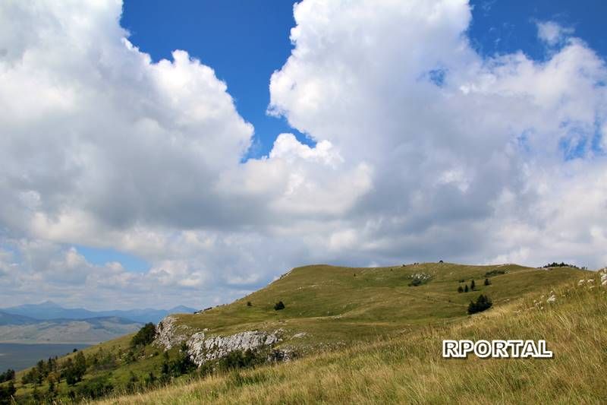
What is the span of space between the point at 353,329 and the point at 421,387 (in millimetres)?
52168

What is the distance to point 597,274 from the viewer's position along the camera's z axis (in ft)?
56.3

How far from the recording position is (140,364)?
246 feet

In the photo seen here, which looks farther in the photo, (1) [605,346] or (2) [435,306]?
(2) [435,306]

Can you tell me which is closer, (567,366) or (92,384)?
(567,366)

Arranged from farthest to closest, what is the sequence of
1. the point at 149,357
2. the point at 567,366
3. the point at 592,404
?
the point at 149,357
the point at 567,366
the point at 592,404

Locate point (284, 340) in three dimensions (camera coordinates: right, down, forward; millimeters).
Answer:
(-2850, 20345, 58438)

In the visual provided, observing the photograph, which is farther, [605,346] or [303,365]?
[303,365]

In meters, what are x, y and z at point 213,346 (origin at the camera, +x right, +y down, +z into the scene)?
(-15.54, 24.92, 68.56)

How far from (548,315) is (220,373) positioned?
40.1ft

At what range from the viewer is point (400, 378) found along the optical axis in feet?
28.8

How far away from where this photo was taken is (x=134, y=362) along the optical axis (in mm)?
78562

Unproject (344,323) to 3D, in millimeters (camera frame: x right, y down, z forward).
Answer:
(6503, 18971, 62375)

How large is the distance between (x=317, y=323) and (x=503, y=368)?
56334 mm

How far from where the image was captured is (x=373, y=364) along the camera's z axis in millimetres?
11641

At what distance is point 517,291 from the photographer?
76.1 m

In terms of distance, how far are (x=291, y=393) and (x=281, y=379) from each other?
11.8ft

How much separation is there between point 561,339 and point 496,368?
2.26m

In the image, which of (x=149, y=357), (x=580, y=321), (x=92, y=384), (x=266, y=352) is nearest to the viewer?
(x=580, y=321)

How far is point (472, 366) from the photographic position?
8.69m

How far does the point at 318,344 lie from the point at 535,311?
4119cm

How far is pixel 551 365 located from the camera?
7340 mm

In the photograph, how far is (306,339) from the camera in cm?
5531
